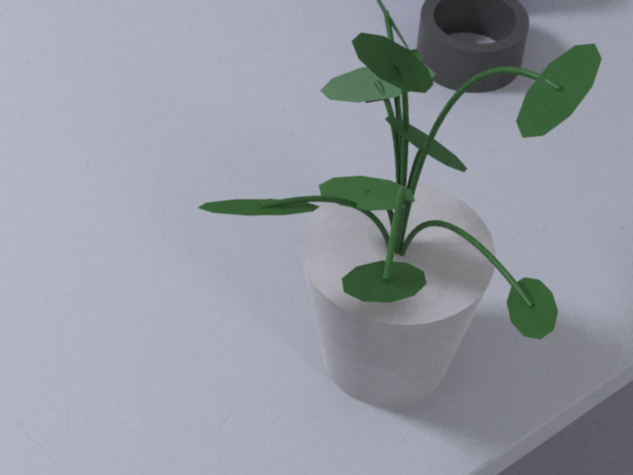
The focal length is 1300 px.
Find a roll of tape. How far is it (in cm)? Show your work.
Pixel: (470, 57)
Edges: (417, 45), (524, 45)
Apparent size = 524 - 417 = 107 px
Real size ~ 9.8 cm
Depth = focal length * real size / apparent size = 1300 * 9.8 / 107 = 119.1 cm
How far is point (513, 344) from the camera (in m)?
0.999
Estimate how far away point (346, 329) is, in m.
0.880
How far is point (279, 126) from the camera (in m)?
1.156
